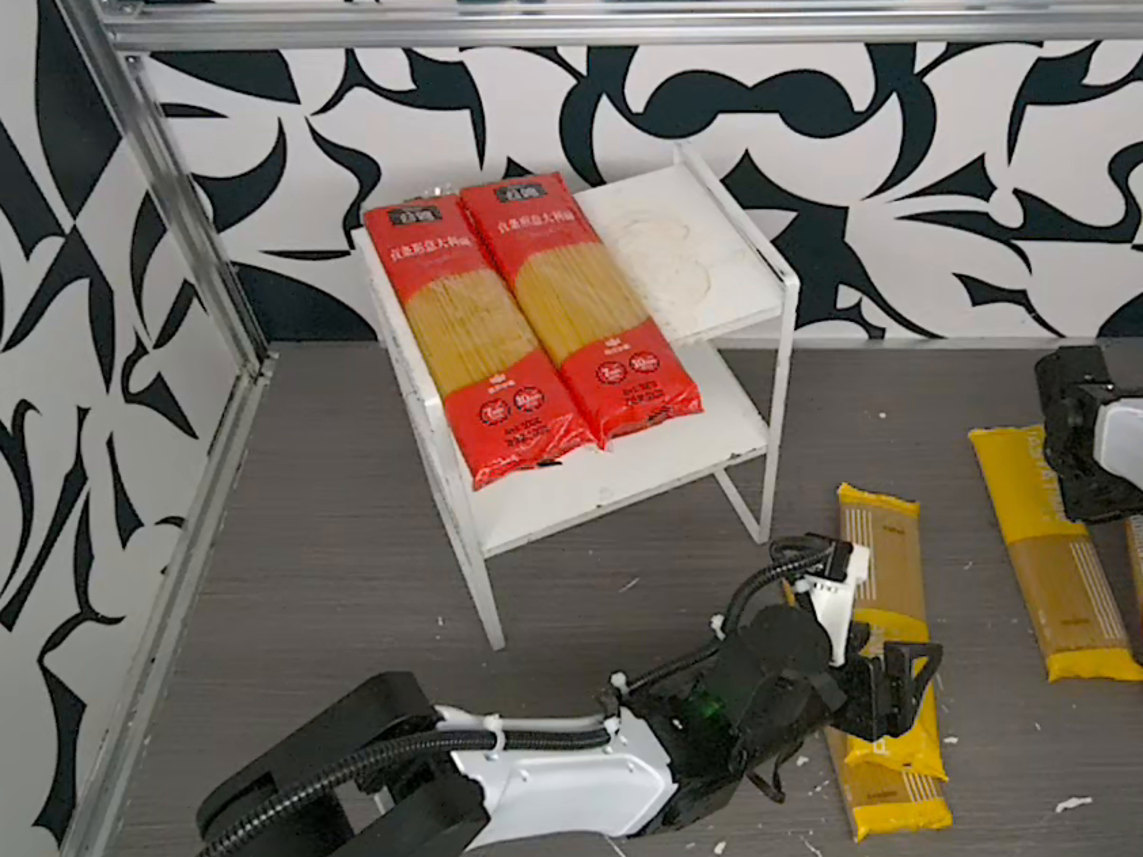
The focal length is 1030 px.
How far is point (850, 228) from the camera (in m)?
1.17
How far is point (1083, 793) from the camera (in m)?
0.89
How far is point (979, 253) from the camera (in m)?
1.19
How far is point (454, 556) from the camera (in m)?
0.91
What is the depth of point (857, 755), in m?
0.86
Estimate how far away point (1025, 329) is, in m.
1.28
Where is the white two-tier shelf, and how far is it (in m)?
(721, 287), 0.816 m
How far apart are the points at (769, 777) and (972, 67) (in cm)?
71.5
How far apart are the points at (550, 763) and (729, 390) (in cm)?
50.1
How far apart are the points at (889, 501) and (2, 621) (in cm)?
81.3
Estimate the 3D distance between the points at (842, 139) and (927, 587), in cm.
47.2
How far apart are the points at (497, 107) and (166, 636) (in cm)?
63.7
